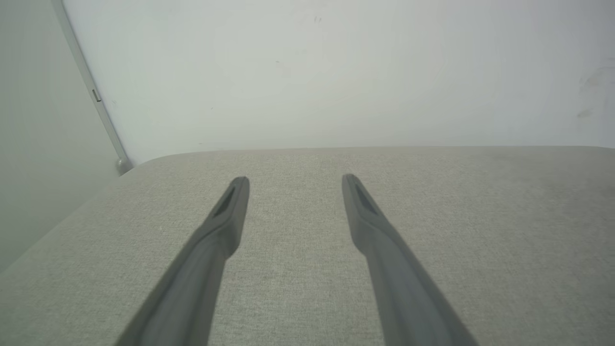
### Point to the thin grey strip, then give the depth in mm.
(91, 91), 675 millimetres

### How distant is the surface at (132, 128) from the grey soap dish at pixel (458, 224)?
This photo doesn't show any grey soap dish.

